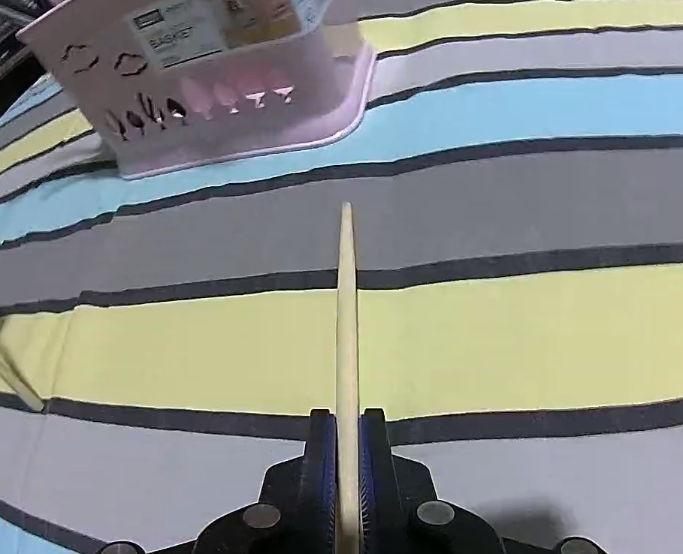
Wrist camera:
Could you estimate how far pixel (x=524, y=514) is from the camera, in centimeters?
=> 9.9 cm
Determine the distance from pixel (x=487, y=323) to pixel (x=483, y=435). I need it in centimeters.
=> 3.4 cm
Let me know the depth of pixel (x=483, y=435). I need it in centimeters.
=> 11.4 cm
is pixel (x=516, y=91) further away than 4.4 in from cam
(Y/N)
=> Y
